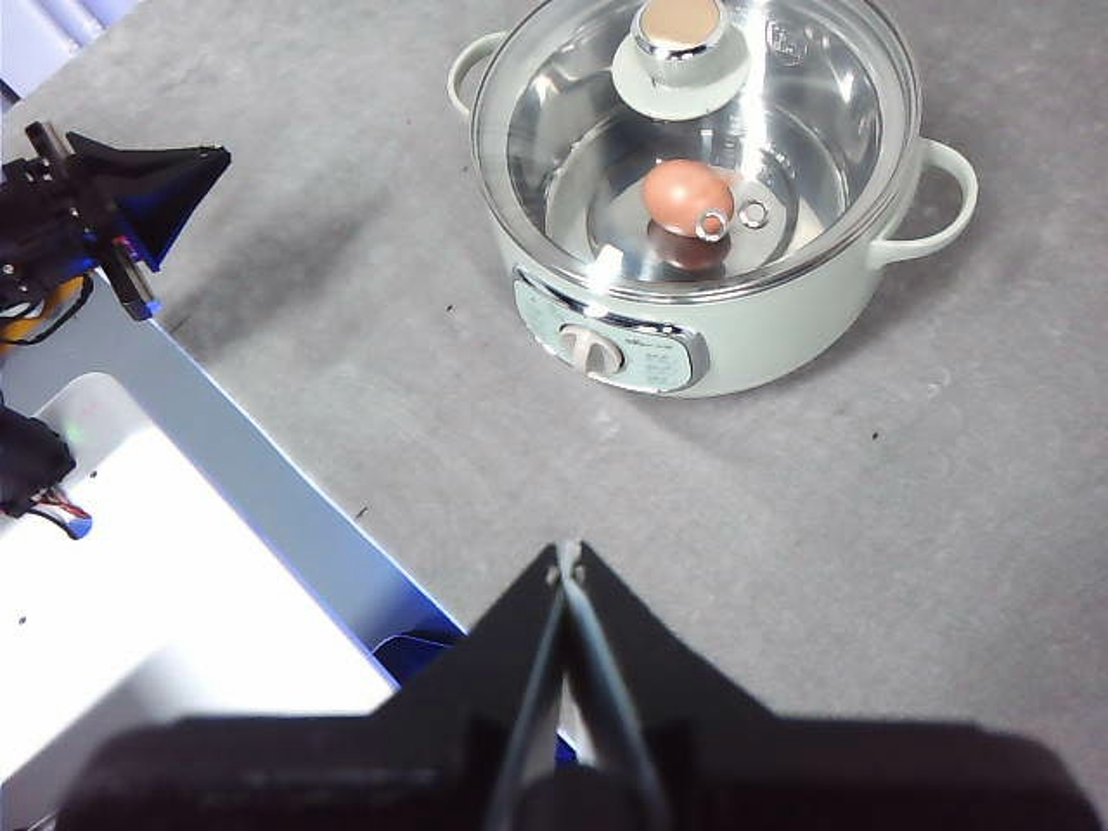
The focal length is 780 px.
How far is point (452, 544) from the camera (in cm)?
49.7
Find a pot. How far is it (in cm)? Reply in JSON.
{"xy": [790, 96], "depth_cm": 47.8}
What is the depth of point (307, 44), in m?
0.686
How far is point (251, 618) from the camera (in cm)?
49.5
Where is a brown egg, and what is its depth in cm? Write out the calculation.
Pixel: (686, 194)
Endpoints: (646, 176), (729, 218)
Size in the image = √((729 - 646)² + (218 - 176)²) = 93 px
True size ≈ 5.8 cm
Distance from the camera = focal length · true size / size in the image = 780 · 5.8 / 93 = 48.6 cm
